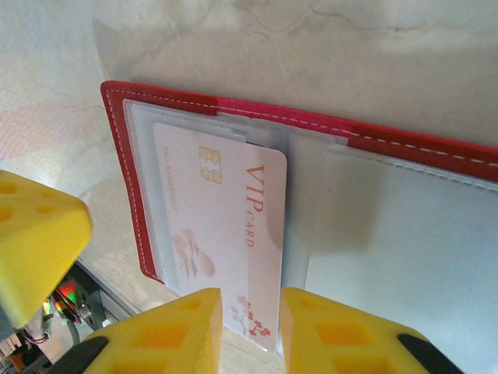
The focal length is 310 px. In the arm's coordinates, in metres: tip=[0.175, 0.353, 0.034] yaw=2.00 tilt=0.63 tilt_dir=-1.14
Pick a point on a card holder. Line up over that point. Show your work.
Card holder: pixel (391, 237)
Going straight down, the gripper lands at: (272, 279)
Offset right in the image ≈ 0.032 m
Offset up in the image ≈ 0.027 m
Image right, in the arm's axes = (cos(yaw), sin(yaw)) = (cos(2.00), sin(2.00)) = (-0.416, 0.909)
Image up, in the arm's axes = (-sin(yaw), cos(yaw)) = (-0.909, -0.416)
Move = offset right × image right + offset up × image up = 0.032 × (-0.416, 0.909) + 0.027 × (-0.909, -0.416) = (-0.038, 0.018) m
Target = tip + move = (0.175, 0.353) + (-0.038, 0.018) = (0.137, 0.371) m
Length of the move = √((-0.038)² + 0.018²) = 0.042 m
Lined up already (within 0.02 m)? 0.042 ≥ 0.02, so no
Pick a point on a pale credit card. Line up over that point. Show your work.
Pale credit card: pixel (223, 185)
Going straight down, the gripper lands at: (272, 279)
Offset right in the image ≈ -0.016 m
Offset up in the image ≈ 0.032 m
Image right, in the arm's axes = (cos(yaw), sin(yaw)) = (cos(2.00), sin(2.00)) = (-0.416, 0.909)
Image up, in the arm's axes = (-sin(yaw), cos(yaw)) = (-0.909, -0.416)
Move = offset right × image right + offset up × image up = -0.016 × (-0.416, 0.909) + 0.032 × (-0.909, -0.416) = (-0.022, -0.028) m
Target = tip + move = (0.175, 0.353) + (-0.022, -0.028) = (0.153, 0.325) m
Length of the move = √((-0.022)² + (-0.028)²) = 0.036 m
Lined up already (within 0.02 m)? 0.036 ≥ 0.02, so no
